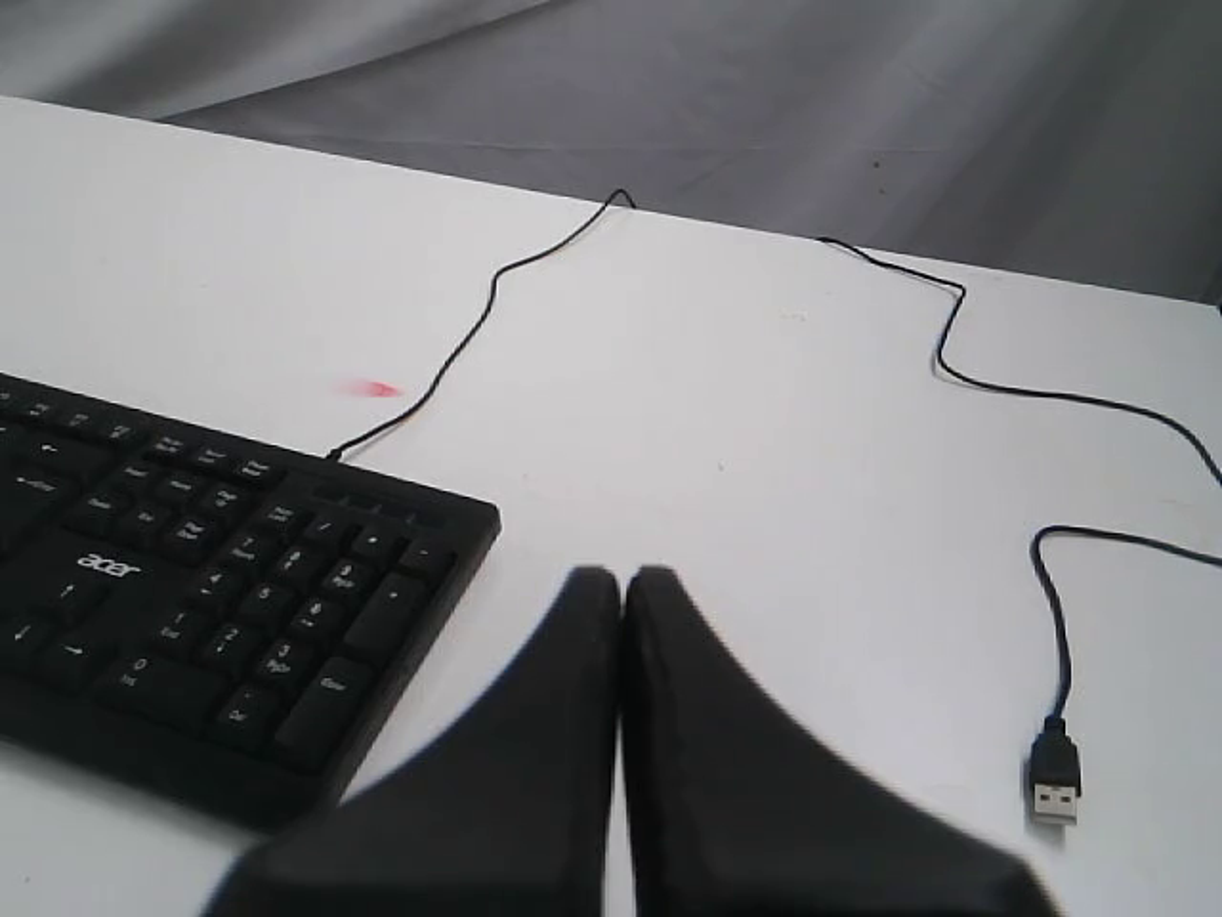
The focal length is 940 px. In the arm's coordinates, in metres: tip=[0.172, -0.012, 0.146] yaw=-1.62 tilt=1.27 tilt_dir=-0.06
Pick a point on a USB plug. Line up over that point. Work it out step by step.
USB plug: pixel (1054, 780)
Where the gripper would land: below the image
Offset right in the image ≈ 0.159 m
Offset up in the image ≈ 0.099 m
Image right, in the arm's axes = (cos(yaw), sin(yaw)) = (cos(-1.62), sin(-1.62)) = (-0.049, -0.999)
Image up, in the arm's axes = (-sin(yaw), cos(yaw)) = (0.999, -0.049)
Move = offset right × image right + offset up × image up = 0.159 × (-0.049, -0.999) + 0.099 × (0.999, -0.049) = (0.091, -0.164) m
Goal = tip + move = (0.172, -0.012) + (0.091, -0.164) = (0.263, -0.176) m
Distance to move = √(0.091² + (-0.164)²) = 0.188 m
Already lined up (within 0.02 m)? 0.188 ≥ 0.02, so no
